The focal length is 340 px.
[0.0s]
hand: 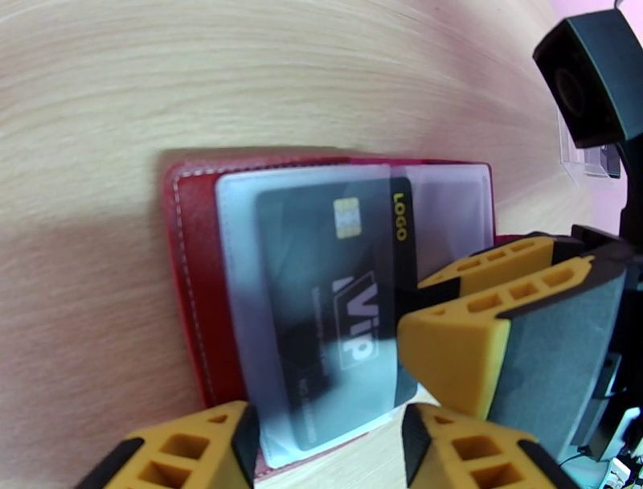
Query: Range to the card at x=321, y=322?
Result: 98 mm
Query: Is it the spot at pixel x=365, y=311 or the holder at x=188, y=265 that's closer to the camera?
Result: the holder at x=188, y=265
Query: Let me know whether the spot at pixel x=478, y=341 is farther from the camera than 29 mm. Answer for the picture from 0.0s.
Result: yes
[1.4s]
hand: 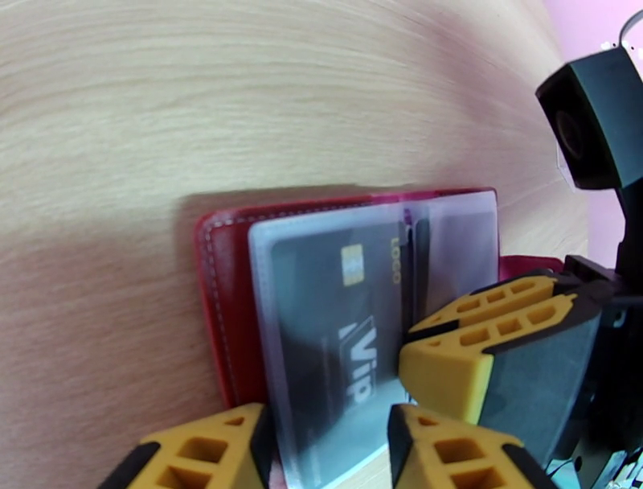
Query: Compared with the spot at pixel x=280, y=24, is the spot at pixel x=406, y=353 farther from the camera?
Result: yes
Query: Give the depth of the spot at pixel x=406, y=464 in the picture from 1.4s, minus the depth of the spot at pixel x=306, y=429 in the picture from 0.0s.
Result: -31 mm
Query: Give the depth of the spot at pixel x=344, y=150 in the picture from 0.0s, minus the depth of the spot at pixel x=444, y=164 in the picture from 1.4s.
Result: -32 mm
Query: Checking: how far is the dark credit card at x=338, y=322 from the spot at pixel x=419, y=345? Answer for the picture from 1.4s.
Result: 31 mm
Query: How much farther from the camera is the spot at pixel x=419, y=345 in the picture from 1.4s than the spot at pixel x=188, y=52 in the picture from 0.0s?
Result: 32 mm
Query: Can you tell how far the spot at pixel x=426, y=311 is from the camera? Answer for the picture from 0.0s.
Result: 94 mm
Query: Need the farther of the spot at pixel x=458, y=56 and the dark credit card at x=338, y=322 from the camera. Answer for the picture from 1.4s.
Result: the spot at pixel x=458, y=56
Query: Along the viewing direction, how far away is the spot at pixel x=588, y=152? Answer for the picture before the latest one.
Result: 257 mm
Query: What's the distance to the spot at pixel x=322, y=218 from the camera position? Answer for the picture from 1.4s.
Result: 93 mm
